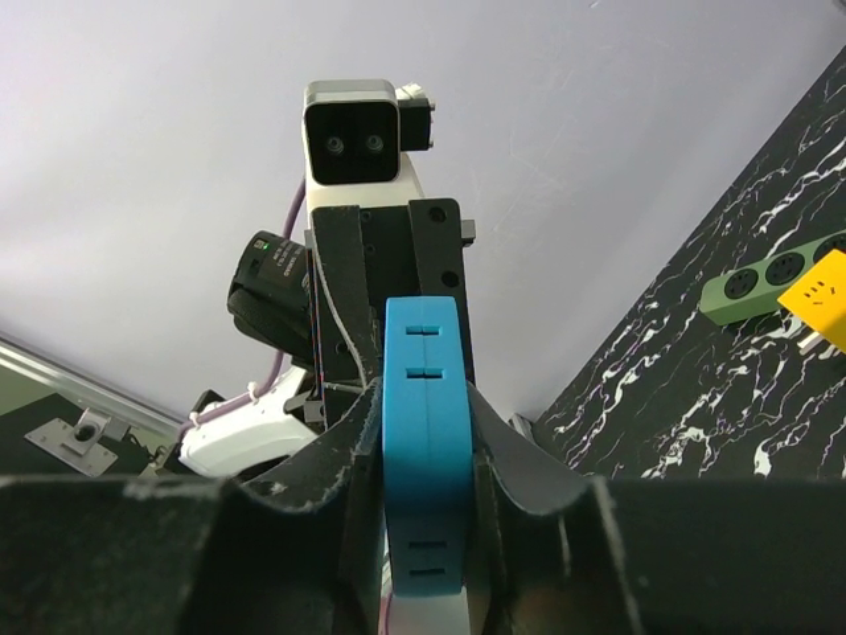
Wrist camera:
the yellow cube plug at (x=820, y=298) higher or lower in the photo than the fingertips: higher
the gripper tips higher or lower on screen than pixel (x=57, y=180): lower
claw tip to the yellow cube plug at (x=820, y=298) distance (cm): 41
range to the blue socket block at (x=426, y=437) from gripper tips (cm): 5
